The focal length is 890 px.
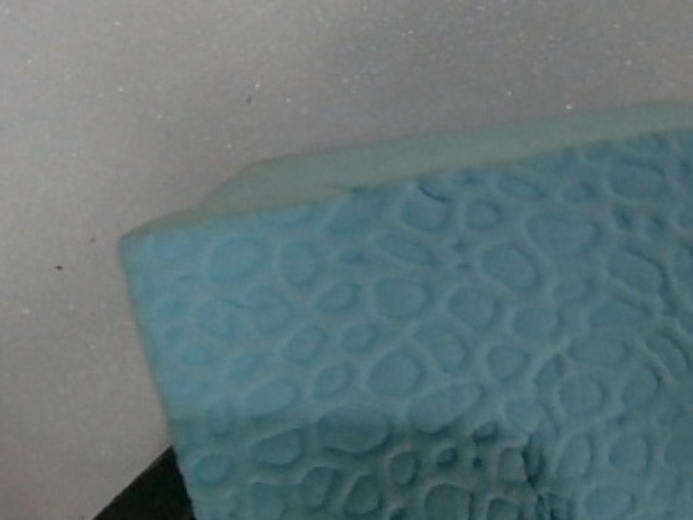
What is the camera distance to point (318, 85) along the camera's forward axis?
12.8 centimetres

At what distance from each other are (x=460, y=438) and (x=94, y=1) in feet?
0.30

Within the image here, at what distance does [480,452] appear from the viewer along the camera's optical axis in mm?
65

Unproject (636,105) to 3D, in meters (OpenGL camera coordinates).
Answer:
(0.043, 0.023, -0.125)

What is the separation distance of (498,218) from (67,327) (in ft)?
0.29

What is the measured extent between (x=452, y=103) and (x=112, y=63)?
0.161ft

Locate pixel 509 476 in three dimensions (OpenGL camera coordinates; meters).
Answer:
(0.012, -0.016, -0.066)

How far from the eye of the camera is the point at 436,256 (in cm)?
6.3

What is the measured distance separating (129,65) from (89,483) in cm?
6.1

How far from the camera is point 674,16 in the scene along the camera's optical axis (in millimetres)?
124

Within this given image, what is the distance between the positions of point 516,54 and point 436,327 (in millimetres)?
74

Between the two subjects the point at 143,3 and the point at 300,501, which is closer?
the point at 300,501

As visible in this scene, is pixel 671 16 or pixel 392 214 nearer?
pixel 392 214

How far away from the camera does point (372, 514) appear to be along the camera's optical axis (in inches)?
2.67

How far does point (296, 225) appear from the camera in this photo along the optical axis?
0.203 feet

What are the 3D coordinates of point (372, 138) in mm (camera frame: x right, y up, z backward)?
(4, 18, -129)

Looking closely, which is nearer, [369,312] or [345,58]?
[369,312]

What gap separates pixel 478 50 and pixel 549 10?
0.039ft

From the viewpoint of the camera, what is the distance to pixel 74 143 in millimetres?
131

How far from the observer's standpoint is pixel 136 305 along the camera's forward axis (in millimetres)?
64

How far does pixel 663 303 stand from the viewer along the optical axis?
64 mm
